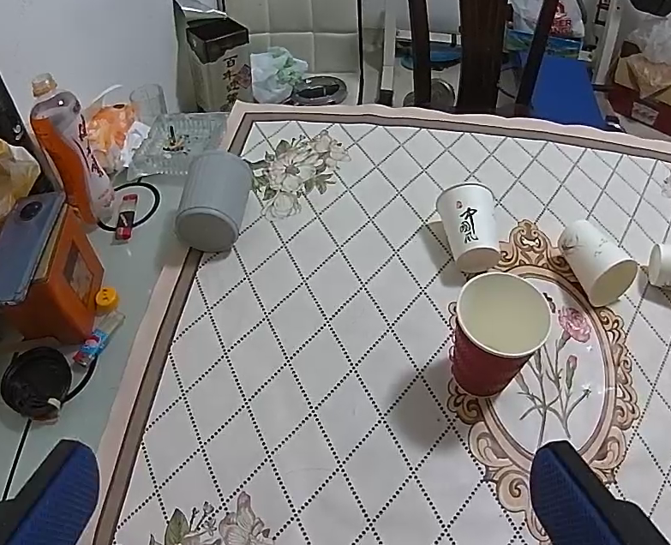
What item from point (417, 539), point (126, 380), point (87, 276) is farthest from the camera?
point (87, 276)

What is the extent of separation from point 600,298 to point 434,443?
0.264 m

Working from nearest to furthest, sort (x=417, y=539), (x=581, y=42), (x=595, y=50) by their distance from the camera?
(x=417, y=539) < (x=581, y=42) < (x=595, y=50)

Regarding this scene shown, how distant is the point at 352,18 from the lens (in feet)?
4.525

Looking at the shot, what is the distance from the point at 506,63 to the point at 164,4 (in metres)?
1.436

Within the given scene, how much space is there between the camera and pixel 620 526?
0.257 feet

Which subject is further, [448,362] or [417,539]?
[448,362]

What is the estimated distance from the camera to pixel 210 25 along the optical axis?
45.08 inches

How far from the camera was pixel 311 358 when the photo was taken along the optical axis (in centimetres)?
54.1

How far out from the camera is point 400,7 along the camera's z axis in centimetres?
224.9

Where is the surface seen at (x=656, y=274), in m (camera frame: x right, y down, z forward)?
(0.398, 0.000, 0.566)

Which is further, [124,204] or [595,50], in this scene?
[595,50]

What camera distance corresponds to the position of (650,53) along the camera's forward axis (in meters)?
1.828

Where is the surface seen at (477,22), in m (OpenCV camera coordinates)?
(0.376, -0.652, 1.234)

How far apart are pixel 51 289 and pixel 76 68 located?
1.615ft

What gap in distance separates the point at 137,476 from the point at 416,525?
0.269 meters

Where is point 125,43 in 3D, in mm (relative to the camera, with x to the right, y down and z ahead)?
(-412, -462, 922)

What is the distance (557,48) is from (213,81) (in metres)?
1.513

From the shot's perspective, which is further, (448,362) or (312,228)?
(312,228)

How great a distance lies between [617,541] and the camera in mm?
76

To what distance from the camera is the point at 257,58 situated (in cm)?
132.0

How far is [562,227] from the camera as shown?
2.136 ft

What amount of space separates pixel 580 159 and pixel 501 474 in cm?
51.4
